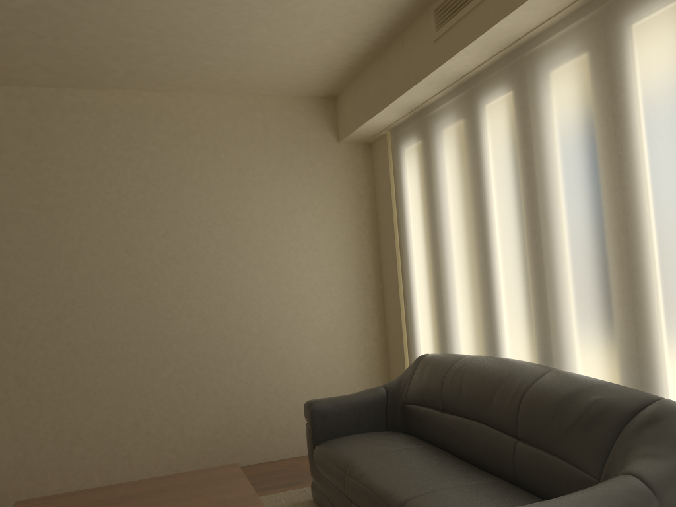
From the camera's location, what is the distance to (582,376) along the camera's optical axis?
2.55 m

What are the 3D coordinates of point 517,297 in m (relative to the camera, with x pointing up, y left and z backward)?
(-0.25, -1.01, -3.30)

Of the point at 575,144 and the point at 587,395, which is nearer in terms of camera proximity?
the point at 587,395

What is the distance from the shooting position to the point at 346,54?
4.16 meters

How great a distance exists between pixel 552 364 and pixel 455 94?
1807 millimetres

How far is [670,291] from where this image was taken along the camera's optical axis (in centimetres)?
236

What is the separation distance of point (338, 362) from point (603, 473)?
9.68 ft

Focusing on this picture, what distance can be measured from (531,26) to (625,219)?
1.10m

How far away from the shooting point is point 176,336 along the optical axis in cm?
454

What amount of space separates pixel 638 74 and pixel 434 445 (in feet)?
7.20

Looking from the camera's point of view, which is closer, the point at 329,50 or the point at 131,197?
the point at 329,50

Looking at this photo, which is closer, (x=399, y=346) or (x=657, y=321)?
(x=657, y=321)

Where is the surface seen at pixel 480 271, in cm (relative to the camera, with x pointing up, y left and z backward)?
(-11, -88, -363)

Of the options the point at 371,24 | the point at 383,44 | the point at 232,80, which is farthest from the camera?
the point at 232,80

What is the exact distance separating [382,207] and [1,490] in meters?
3.54

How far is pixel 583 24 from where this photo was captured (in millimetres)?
2718

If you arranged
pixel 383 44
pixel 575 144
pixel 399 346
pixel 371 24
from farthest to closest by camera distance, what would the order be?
pixel 399 346
pixel 383 44
pixel 371 24
pixel 575 144

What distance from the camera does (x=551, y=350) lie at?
3.05 meters

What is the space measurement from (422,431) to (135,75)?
125 inches

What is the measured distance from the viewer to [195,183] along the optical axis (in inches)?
184

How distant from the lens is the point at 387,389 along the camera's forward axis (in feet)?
12.8

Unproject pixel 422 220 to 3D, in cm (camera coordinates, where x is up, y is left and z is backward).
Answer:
(25, -62, -432)

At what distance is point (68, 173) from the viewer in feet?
14.3
